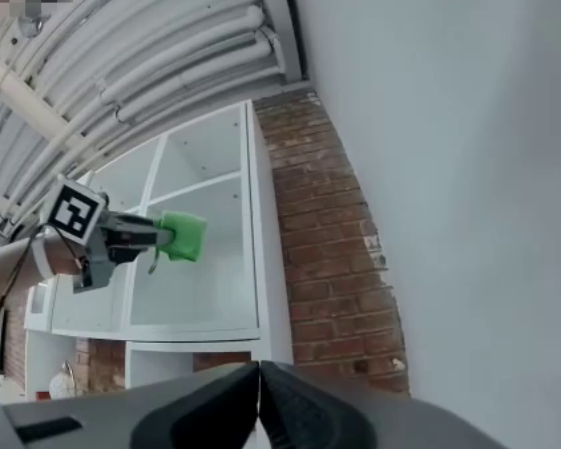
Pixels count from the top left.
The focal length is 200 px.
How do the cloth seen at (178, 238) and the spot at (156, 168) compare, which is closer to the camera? The cloth seen at (178, 238) is in front.
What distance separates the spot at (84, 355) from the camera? I'd estimate 57.5 cm.
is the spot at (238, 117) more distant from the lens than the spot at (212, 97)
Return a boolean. false
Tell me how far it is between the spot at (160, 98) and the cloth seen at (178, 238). Roughly 119.4 cm in a straight line.
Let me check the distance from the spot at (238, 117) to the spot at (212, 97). Just about 81.1 cm.
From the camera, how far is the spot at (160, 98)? Depth: 103.6 cm.
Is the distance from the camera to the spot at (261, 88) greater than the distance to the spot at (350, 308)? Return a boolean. true
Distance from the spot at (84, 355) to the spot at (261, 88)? Estimated: 190.1 cm.
